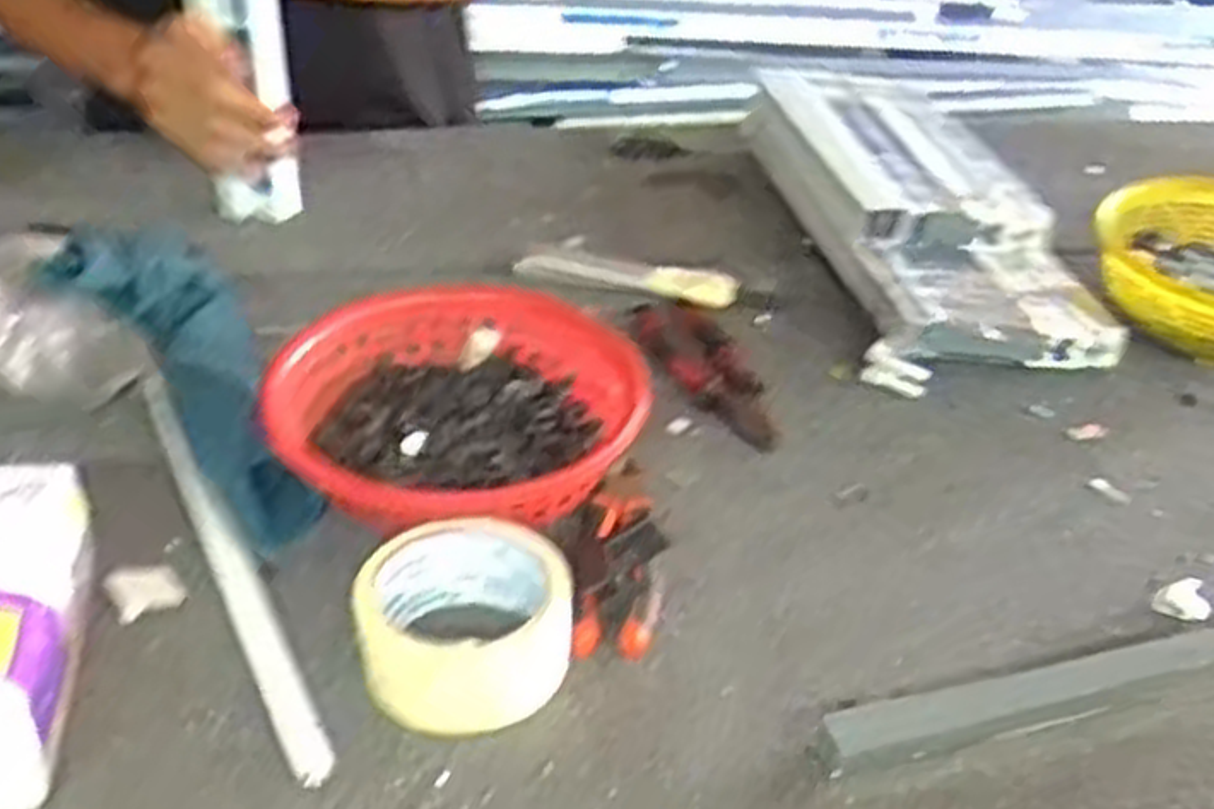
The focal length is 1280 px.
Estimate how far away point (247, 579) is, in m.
0.649
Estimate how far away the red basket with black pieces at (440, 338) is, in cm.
69.5
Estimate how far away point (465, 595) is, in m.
0.582
